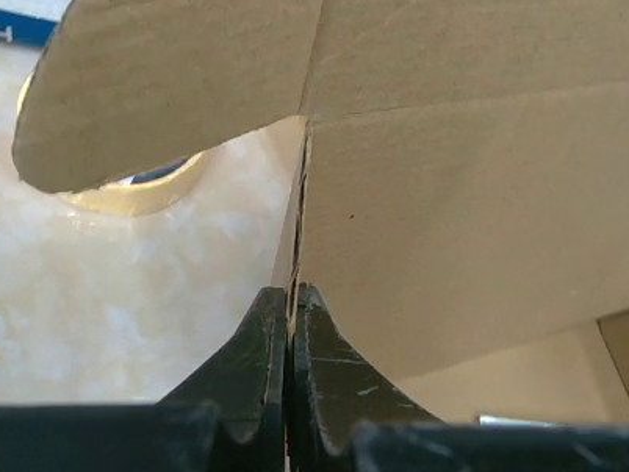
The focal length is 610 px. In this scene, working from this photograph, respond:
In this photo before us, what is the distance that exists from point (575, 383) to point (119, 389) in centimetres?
27.4

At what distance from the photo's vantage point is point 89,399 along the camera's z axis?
1.032ft

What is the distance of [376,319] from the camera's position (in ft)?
0.748

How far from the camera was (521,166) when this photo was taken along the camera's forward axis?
164 mm

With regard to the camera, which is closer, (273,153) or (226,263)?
(226,263)

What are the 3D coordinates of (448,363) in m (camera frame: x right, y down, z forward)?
(0.074, 0.071, 0.345)

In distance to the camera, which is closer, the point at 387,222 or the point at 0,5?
the point at 387,222

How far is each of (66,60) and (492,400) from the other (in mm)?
335

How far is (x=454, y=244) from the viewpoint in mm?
190

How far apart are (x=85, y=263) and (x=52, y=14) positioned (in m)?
0.151

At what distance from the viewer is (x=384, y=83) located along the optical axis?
11.6cm

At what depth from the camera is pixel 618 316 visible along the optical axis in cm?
39.1

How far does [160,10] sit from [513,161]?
0.347 feet

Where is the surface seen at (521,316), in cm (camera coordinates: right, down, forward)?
(9.9, 3.9, 29.8)

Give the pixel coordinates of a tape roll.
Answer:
(130, 189)

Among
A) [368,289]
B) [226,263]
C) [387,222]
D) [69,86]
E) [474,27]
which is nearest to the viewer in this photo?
[69,86]

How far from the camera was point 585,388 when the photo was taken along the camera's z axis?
15.38 inches

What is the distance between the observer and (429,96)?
0.408 ft
